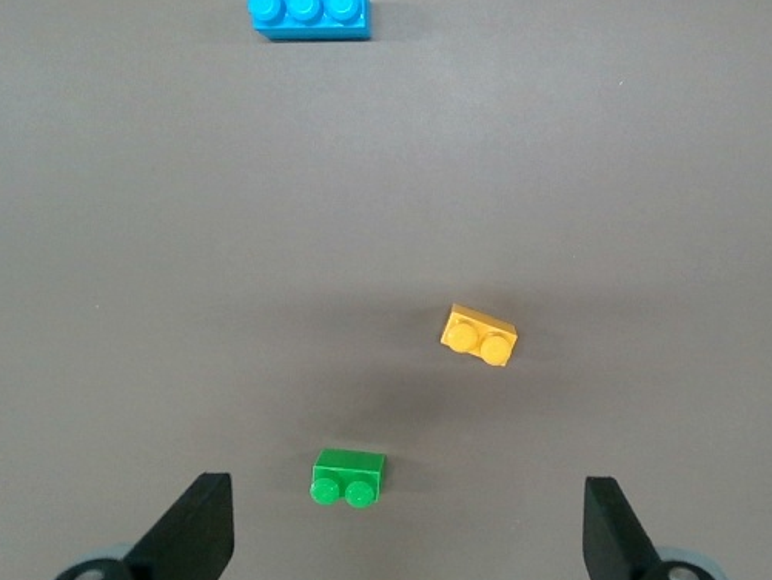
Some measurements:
Operator: How far forward must the end effector still travel before its fingertips come level with the yellow block at pixel x=472, y=333 in cm? Round it. Write numbers in words.
Robot: thirty-five centimetres
Operator: How far away from the viewer does the green brick at pixel x=349, y=474 sit in cm? Round it. Write numbers in words.
Robot: fifty-five centimetres
Operator: Checking alignment with the blue brick at pixel x=287, y=14: does the arm go left or right?
Robot: left
Operator: How far to the left or right of where the gripper is pointing is the yellow block at pixel x=472, y=333 in cm? Round it. Write numbers in words.
Robot: right by three centimetres
Operator: How far left/right must the TCP travel to sit in line with the green brick at pixel x=349, y=474 in cm? Round it. Write numbers in words.
Robot: left by eight centimetres
Operator: From the wrist camera's point of view, how high or low is the blue brick at pixel x=287, y=14 relative to the gripper's aim in cm? Round it. Write numbers in words.
Robot: up by twenty-four centimetres
